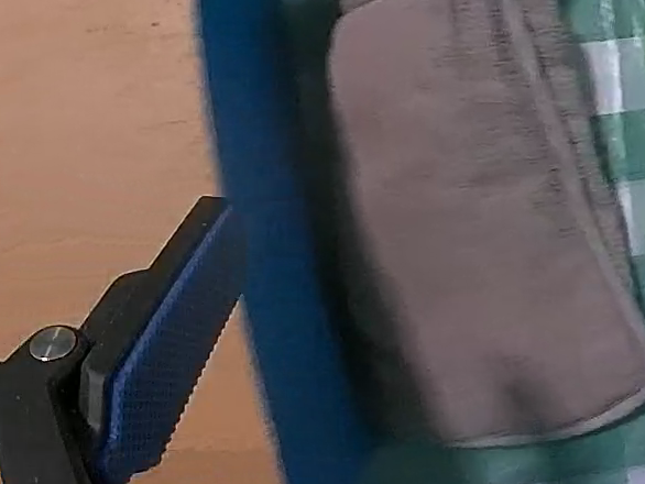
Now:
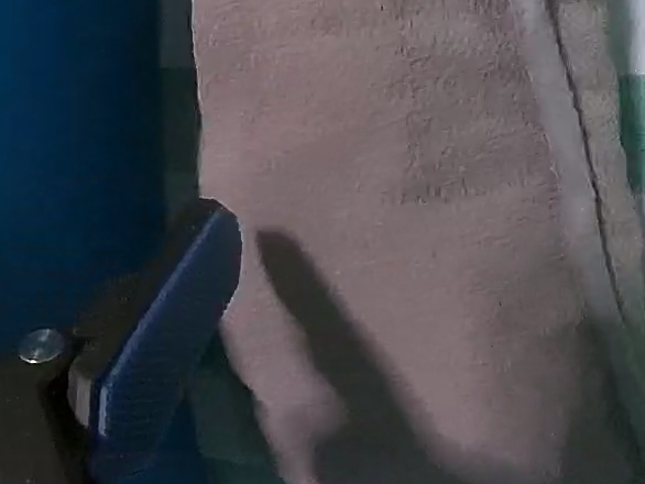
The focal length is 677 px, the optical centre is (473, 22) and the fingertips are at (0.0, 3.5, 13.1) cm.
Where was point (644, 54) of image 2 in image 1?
[603, 100]
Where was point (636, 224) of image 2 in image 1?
[614, 207]
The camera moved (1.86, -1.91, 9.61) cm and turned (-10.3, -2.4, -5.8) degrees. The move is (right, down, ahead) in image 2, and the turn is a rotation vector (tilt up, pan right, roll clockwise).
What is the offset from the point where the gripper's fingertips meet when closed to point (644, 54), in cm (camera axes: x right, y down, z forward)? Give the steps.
In image 1: (603, 100)
Lens distortion: small
Without the rotation = (603, 100) rotated by (10.3, 2.4, 5.8) degrees = (629, -8)
Disparity in y = -8 - 54 = -62 px
Pixels from centre = -8 - 22 = -30 px
Depth = (focal length * move down - pixels from centre * move ahead) / disparity = (677 * (-1.91) - (-30) * 9.61) / (-62) = (-1293.07 - (-288.3)) / (-62) = -1004.77 / (-62) = 16.2 cm
Right of the camera = (x - centre x) * depth / focal length = (644 - 473) * 16.2 / 677 = 4.1 cm
Down from the camera = (y - centre y) * depth / focal length = (54 - 22) * 16.2 / 677 = 0.8 cm
Offset = (right, down, depth) - fingertips = (4.1, 0.8, 16.2) - (0.0, 3.5, 13.1) = (4.1, -2.7, 3.1) cm
Would closing now pinch that exact spot? no
